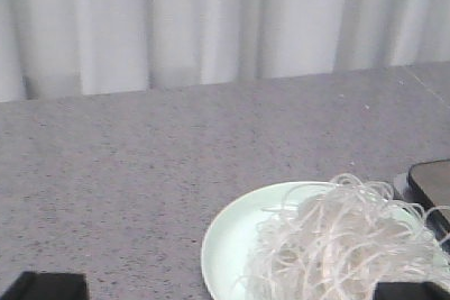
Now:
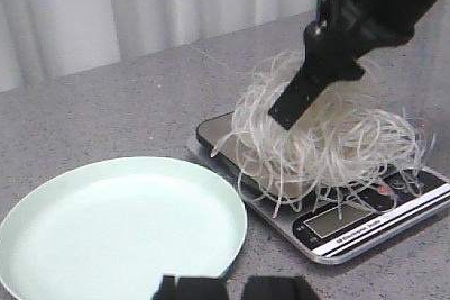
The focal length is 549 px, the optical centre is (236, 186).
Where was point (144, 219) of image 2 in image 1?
hidden
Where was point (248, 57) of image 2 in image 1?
out of view
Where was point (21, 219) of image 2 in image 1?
[228, 221]
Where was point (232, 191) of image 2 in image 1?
[439, 249]
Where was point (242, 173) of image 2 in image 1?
out of view
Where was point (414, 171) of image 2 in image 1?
out of view
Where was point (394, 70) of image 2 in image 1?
out of view
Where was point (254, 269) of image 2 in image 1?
out of view
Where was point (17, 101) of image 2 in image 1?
[231, 95]
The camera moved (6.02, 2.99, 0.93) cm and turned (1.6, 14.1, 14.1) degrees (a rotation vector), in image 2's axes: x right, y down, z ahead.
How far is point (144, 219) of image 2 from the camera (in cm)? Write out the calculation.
Same point in image 1: hidden, so can't triangulate
Estimated depth ≈ 44.0 cm
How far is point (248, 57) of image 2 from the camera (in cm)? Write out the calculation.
Same point in image 1: out of view, so can't triangulate
Estimated depth ≈ 71.7 cm
